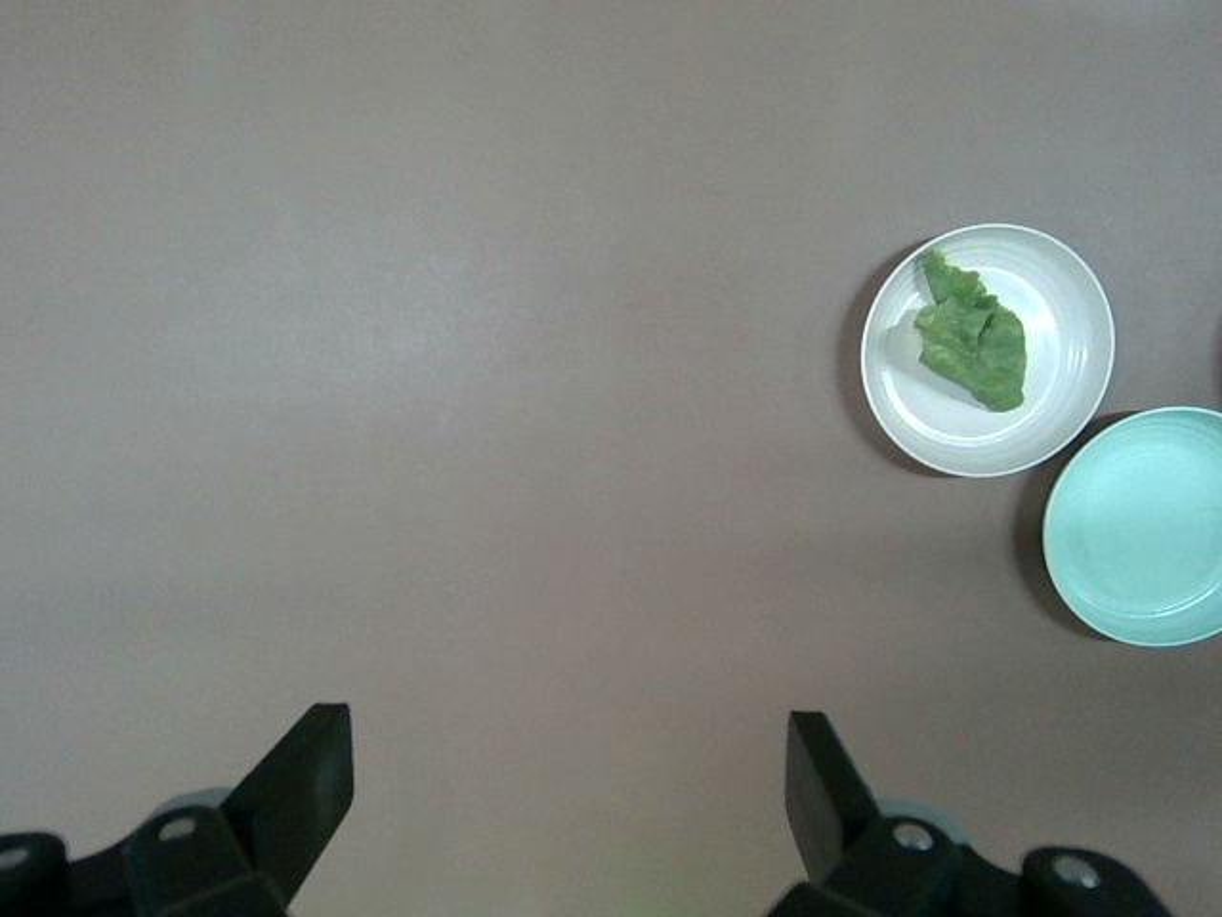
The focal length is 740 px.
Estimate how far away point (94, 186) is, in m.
0.61
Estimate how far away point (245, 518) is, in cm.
64.3
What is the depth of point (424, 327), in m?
0.62
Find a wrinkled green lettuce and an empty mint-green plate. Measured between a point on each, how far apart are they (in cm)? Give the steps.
Wrinkled green lettuce: at (976, 339), depth ≈ 57.6 cm
Empty mint-green plate: at (1146, 526), depth ≈ 61.4 cm
Gap across the image ≈ 22.1 cm
Depth gap = 61.4 - 57.6 = 3.8 cm
Total distance = √(gap across the image² + depth gap²) = √(22.1² + 3.8²) = 22.4 cm
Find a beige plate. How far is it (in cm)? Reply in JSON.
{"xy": [1064, 310], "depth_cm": 58.4}
